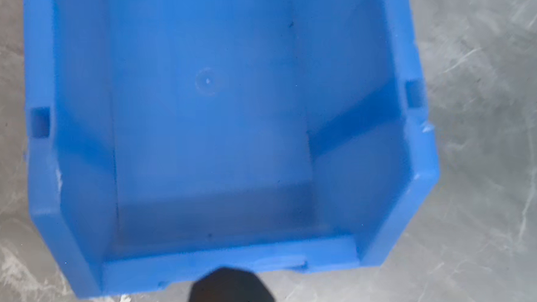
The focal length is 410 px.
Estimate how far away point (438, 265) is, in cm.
26.8
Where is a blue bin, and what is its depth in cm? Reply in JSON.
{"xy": [228, 105], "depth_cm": 27.0}
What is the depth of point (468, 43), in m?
0.292
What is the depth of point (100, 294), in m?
0.192
